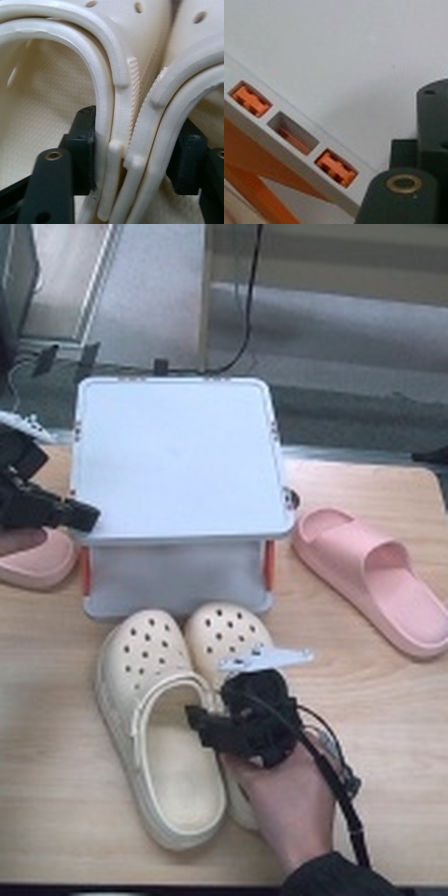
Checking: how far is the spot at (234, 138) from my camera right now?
around 155 mm

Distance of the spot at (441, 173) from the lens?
around 78 mm

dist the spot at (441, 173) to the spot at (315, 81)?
around 57 mm

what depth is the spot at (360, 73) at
around 127 mm

